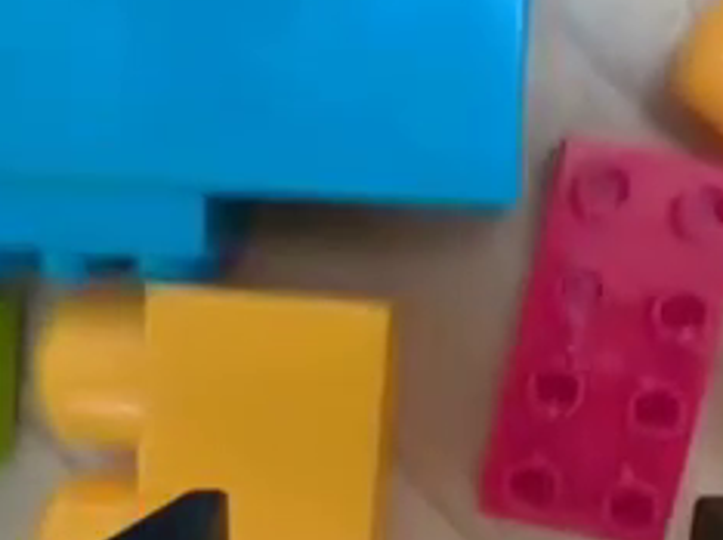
Input: If the long blue block at <122, 32> were shoved sideways into the magenta brick at <616, 344>, which side of the long blue block at <122, 32> would take the hit, right or left, as the camera sees it?
[1] right
[2] left
Output: [1]
Input: Filling the blank in 'the long blue block at <122, 32> is to the ___ of the magenta brick at <616, 344>', which word makes it true, left or right?
[1] left
[2] right
Output: [1]
